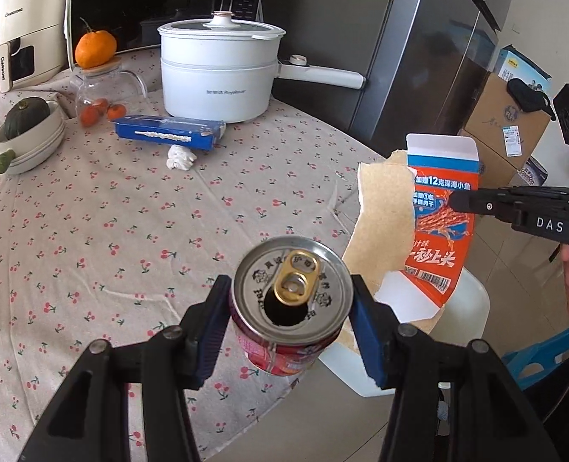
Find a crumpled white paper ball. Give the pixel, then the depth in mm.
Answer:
(180, 157), 331 mm

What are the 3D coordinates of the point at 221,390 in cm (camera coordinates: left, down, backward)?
(5.2, 13.2, -18.1)

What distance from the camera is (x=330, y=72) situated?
472 millimetres

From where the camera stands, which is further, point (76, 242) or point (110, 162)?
point (110, 162)

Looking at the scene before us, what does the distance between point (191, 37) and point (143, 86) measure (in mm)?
131

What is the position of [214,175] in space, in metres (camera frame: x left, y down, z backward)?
(0.098, -0.077, -0.351)

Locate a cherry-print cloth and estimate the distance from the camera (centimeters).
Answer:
[87,224], 25.3 centimeters

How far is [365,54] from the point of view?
0.487 meters

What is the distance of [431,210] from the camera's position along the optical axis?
0.630 feet

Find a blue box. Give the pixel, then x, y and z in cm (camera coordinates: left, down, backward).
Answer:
[167,132], at (16.8, -14.0, -32.9)

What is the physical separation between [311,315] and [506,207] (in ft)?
0.520

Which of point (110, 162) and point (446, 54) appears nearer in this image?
point (110, 162)

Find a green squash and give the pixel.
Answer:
[27, 127]

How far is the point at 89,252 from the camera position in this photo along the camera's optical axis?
0.761ft

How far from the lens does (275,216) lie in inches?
12.60

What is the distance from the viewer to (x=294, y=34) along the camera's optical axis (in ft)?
2.045

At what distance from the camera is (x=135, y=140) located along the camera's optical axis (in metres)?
0.375

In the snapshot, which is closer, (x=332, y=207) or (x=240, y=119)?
(x=332, y=207)

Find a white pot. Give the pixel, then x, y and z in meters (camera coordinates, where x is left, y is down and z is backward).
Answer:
(218, 71), at (0.103, -0.244, -0.340)

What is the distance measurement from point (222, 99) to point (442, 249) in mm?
381

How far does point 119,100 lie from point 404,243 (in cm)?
52.1

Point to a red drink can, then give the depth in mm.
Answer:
(288,313), 95 mm

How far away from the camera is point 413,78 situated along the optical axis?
0.501 metres
